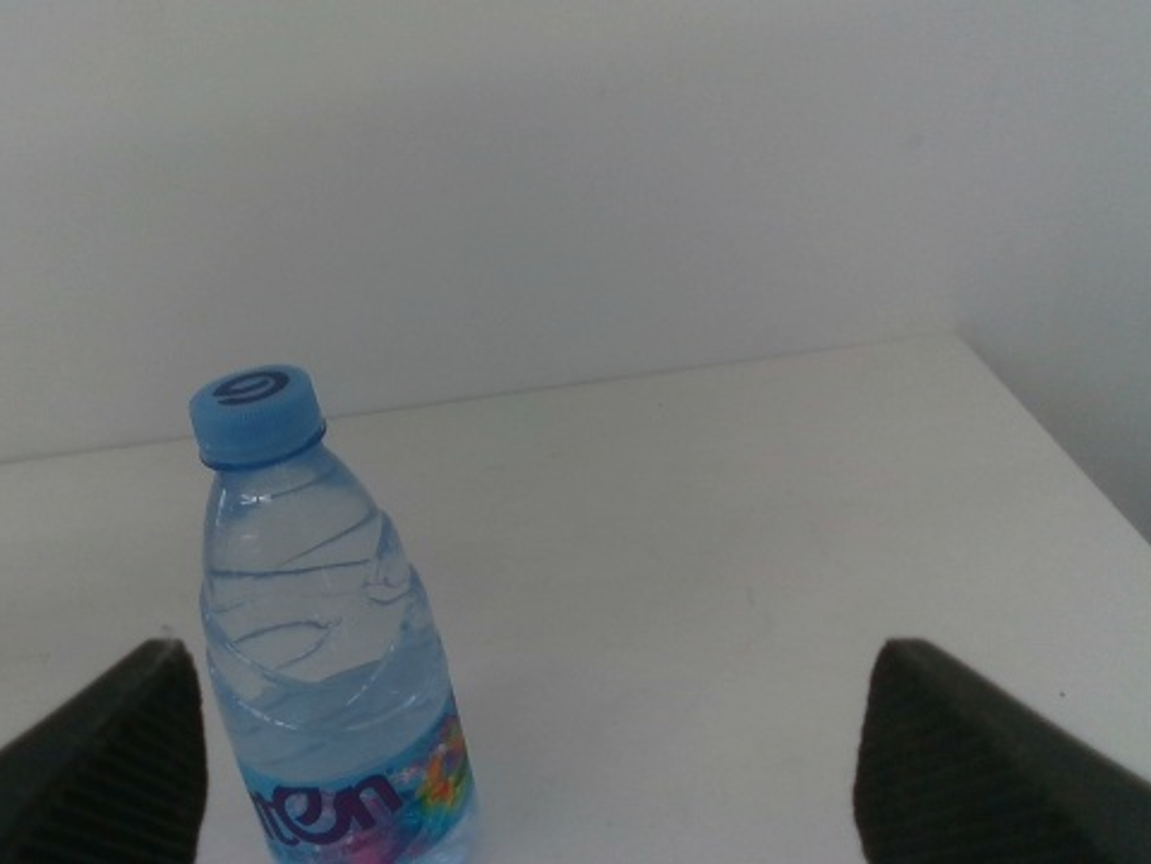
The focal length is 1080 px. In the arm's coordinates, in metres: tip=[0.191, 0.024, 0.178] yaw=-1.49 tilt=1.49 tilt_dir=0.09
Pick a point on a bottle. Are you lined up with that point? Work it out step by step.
Bottle: pixel (327, 663)
Where the gripper would land if lowered straight down: below the image
Gap right in the image ≈ -0.057 m
Gap up in the image ≈ 0.135 m
Image right, in the arm's axes = (cos(yaw), sin(yaw)) = (cos(-1.49), sin(-1.49)) = (0.081, -0.997)
Image up, in the arm's axes = (-sin(yaw), cos(yaw)) = (0.997, 0.081)
Move = gap right × image right + gap up × image up = -0.057 × (0.081, -0.997) + 0.135 × (0.997, 0.081) = (0.130, 0.068) m
Target = tip + move = (0.191, 0.024) + (0.130, 0.068) = (0.321, 0.092) m
Distance to move = √(0.130² + 0.068²) = 0.147 m
Lined up (within 0.02 m)? 0.147 ≥ 0.02, so no
